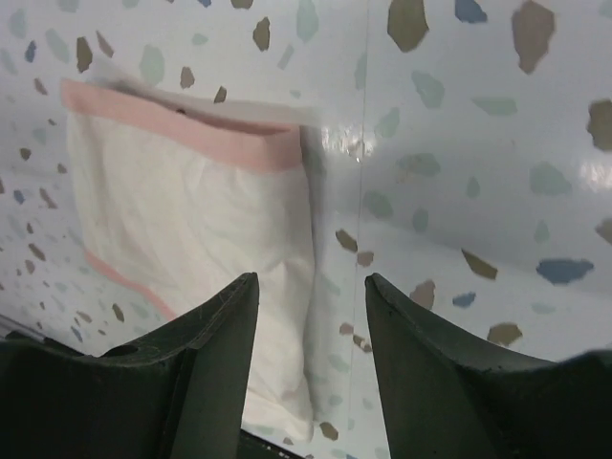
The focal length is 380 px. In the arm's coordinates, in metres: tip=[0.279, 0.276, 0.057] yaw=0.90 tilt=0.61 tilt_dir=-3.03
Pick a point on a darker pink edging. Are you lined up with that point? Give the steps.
Darker pink edging: at (262, 148)
Where the gripper would land if lowered straight down: (351, 235)
Error right in the image ~ -0.031 m
Error up in the image ~ 0.046 m
Image right, in the arm's axes = (cos(yaw), sin(yaw)) = (cos(0.90), sin(0.90)) = (0.622, 0.783)
Image up, in the arm's axes = (-sin(yaw), cos(yaw)) = (-0.783, 0.622)
Move = error right * image right + error up * image up = -0.031 * (0.622, 0.783) + 0.046 * (-0.783, 0.622) = (-0.055, 0.004) m
Target = tip + move = (0.279, 0.276) + (-0.055, 0.004) = (0.224, 0.280) m
Length of the move = sqrt((-0.055)**2 + 0.004**2) = 0.055 m
Lined up (within 0.02 m)? 0.055 >= 0.02, so no
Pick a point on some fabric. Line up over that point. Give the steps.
Fabric: at (192, 201)
Where the gripper would land if lowered straight down: (351, 235)
Error right in the image ~ -0.079 m
Error up in the image ~ 0.013 m
Image right, in the arm's axes = (cos(yaw), sin(yaw)) = (cos(0.90), sin(0.90)) = (0.622, 0.783)
Image up, in the arm's axes = (-sin(yaw), cos(yaw)) = (-0.783, 0.622)
Move = error right * image right + error up * image up = -0.079 * (0.622, 0.783) + 0.013 * (-0.783, 0.622) = (-0.059, -0.054) m
Target = tip + move = (0.279, 0.276) + (-0.059, -0.054) = (0.220, 0.222) m
Length of the move = sqrt((-0.059)**2 + (-0.054)**2) = 0.080 m
Lined up before the move (within 0.02 m)? 0.080 >= 0.02, so no
